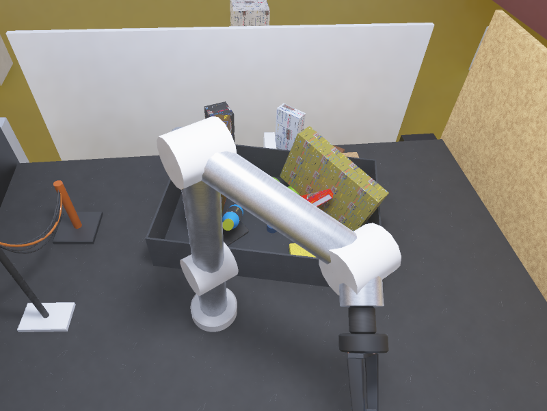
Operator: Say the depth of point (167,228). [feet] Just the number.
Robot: 4.0
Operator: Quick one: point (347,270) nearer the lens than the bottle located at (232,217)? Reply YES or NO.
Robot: YES
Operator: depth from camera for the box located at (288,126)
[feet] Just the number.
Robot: 4.4
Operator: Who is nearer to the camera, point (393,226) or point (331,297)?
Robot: point (331,297)
